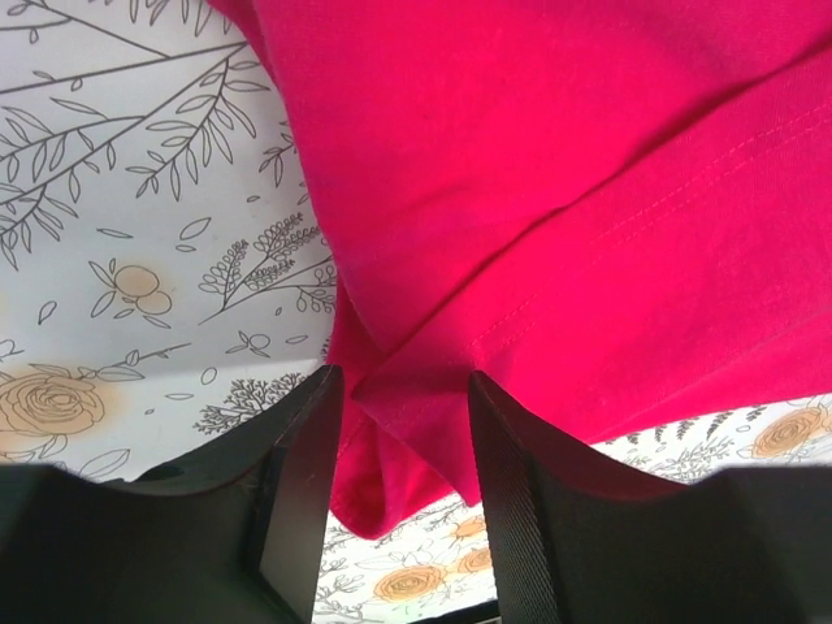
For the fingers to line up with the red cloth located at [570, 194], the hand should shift 4.1 centimeters to the right.
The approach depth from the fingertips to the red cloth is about 2.1 centimeters.
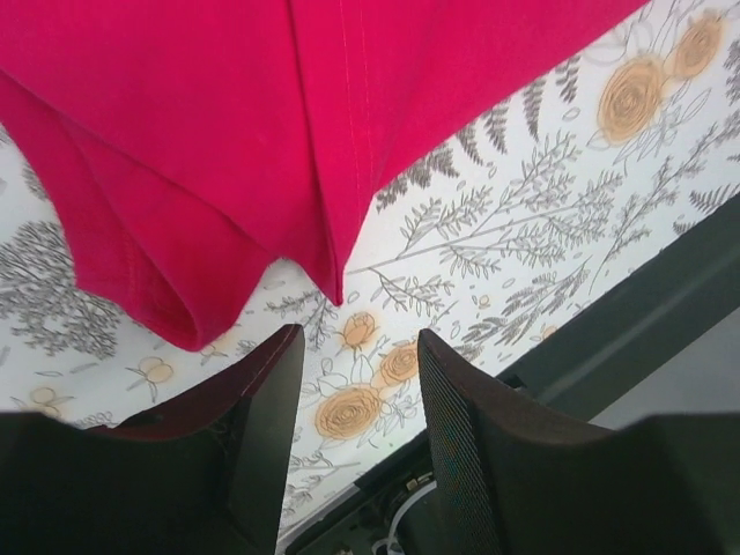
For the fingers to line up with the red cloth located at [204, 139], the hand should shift 4.9 centimeters to the left.
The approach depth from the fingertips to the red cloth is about 4.5 centimeters.
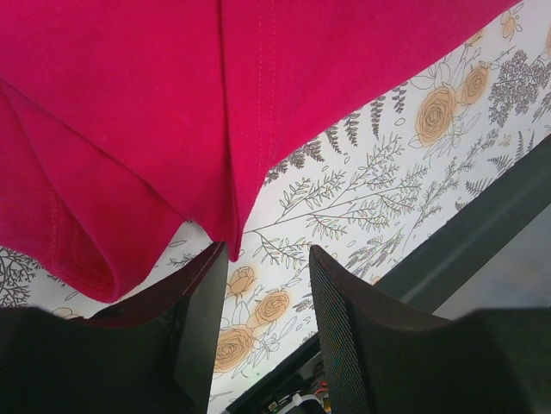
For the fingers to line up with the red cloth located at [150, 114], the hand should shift 4.3 centimeters to the left.
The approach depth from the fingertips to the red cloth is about 2.7 centimeters.
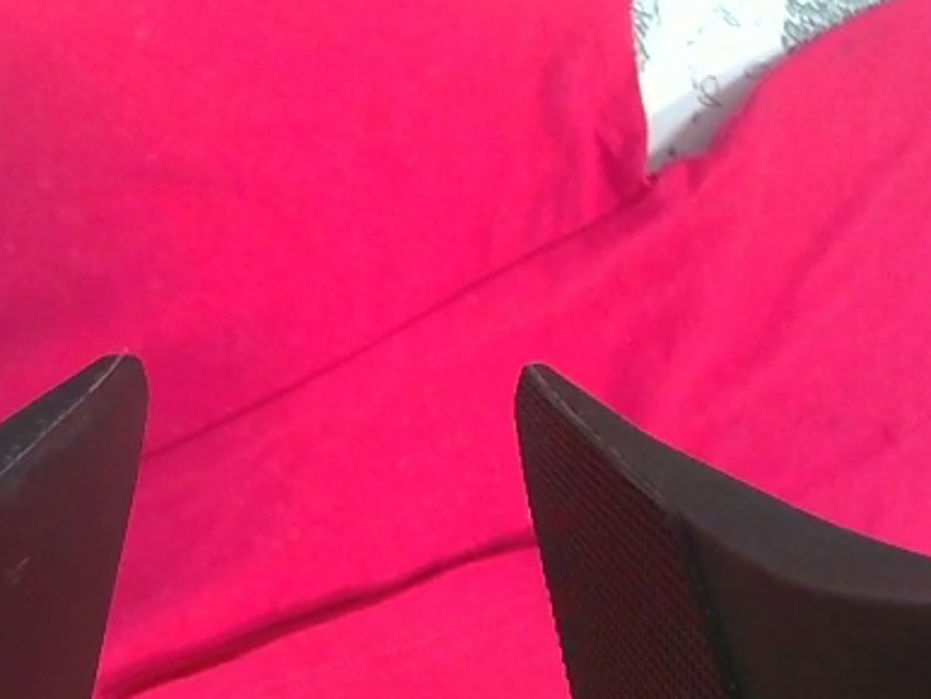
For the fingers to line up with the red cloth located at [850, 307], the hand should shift 16.3 centimeters to the right.
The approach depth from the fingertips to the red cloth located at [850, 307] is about 9.7 centimeters.
